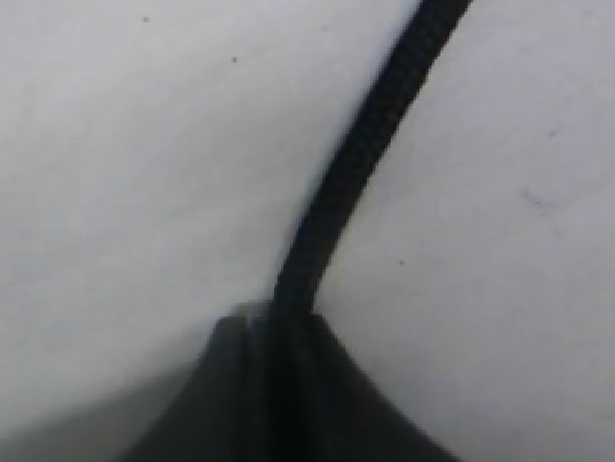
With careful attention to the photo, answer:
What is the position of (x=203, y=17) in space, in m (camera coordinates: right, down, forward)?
(-0.017, -0.035, 0.122)

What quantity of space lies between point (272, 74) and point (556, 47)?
4.5 centimetres

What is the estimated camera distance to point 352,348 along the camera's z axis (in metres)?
0.125

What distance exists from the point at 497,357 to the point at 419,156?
1.39 inches

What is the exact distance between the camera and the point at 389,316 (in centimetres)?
12.5

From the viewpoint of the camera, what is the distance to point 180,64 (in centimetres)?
12.2

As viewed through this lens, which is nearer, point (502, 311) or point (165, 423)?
point (165, 423)

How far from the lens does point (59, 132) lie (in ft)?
0.406

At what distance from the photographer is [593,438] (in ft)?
0.410

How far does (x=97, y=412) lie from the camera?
0.418 ft

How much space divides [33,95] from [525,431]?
0.324ft

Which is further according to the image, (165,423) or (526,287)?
(526,287)

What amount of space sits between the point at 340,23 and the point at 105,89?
1.61 inches

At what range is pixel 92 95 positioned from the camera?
0.123 metres

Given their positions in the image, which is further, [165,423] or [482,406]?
[482,406]

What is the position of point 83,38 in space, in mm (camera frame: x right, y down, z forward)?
(-37, -32, 122)

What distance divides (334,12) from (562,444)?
0.261 feet

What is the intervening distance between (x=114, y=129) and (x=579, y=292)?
0.081 m

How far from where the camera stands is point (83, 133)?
0.406ft

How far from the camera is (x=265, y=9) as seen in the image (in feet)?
0.397

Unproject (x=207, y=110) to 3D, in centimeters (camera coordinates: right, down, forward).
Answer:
(-1.7, -2.0, 12.3)
